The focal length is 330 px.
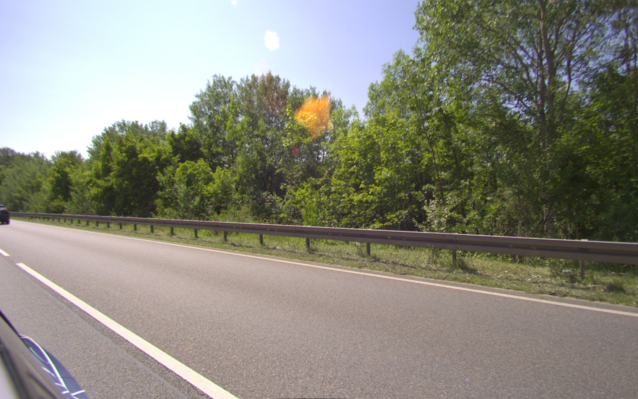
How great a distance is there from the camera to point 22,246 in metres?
12.0

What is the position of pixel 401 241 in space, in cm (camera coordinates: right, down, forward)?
(182, 87, 695)

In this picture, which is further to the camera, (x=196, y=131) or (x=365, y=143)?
(x=196, y=131)

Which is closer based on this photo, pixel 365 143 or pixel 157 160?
pixel 365 143

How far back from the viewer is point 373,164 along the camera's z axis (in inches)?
583

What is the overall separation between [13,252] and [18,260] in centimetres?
278

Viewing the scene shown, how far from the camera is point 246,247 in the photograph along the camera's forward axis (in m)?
10.2

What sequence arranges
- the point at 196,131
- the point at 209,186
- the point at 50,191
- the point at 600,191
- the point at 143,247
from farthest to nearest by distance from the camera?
the point at 50,191, the point at 196,131, the point at 209,186, the point at 143,247, the point at 600,191

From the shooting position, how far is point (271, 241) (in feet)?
40.5

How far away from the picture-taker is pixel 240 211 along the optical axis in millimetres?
16965

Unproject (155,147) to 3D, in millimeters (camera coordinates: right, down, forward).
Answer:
(-12938, -4069, 27043)

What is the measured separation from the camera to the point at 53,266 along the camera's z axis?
8.03 metres

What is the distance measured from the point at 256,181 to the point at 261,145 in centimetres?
506

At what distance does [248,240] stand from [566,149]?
10483 mm

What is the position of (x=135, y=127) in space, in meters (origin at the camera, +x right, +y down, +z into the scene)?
(-27.13, -10.41, 50.26)

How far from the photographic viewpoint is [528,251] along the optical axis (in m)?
5.49

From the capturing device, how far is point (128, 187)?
2693cm

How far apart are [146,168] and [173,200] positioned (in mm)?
4401

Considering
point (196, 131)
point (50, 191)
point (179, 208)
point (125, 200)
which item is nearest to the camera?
point (179, 208)

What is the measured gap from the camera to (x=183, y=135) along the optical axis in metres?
28.7

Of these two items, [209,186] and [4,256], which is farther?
[209,186]

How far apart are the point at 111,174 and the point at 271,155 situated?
12060mm

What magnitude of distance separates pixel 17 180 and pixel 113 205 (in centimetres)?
4026
